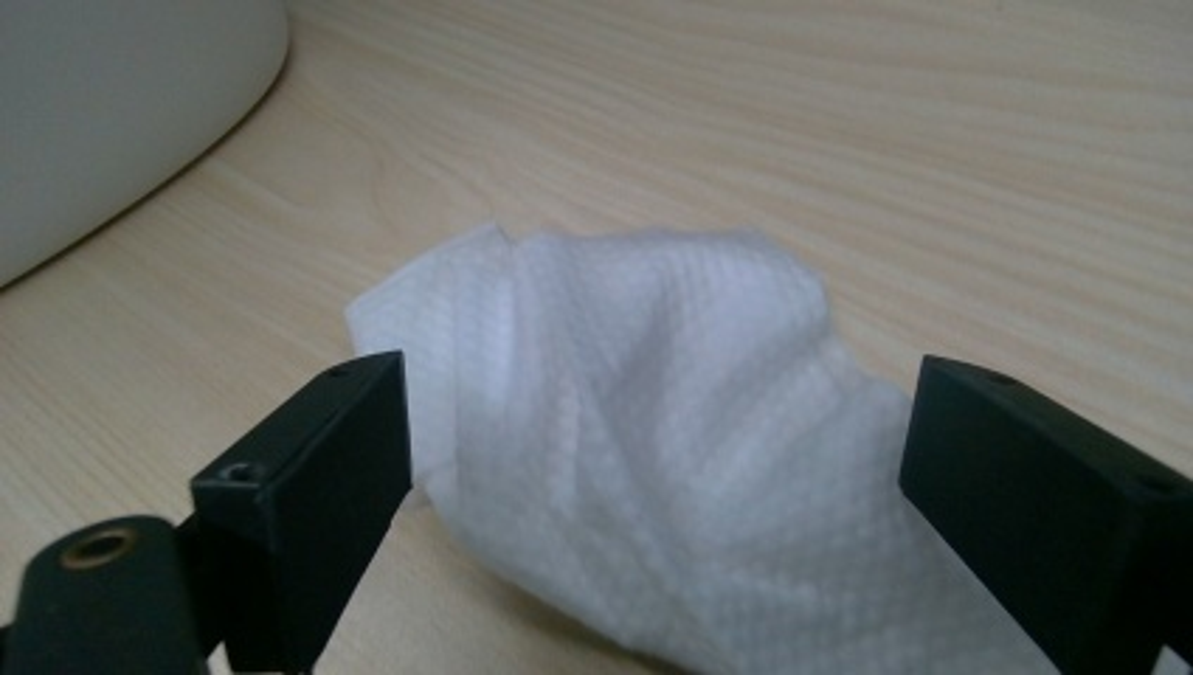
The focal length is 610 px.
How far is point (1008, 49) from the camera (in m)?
0.168
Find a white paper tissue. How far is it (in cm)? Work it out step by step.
Location: (656, 428)
Edges: (518, 582), (884, 384)
Apparent size = sqrt((884 - 518)^2 + (582 - 384)^2) = 416 px
Actual size ≈ 7.9 cm
Distance = focal length * actual size / apparent size = 610 * 7.9 / 416 = 11.6 cm
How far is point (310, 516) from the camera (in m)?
0.063
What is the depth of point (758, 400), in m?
0.118
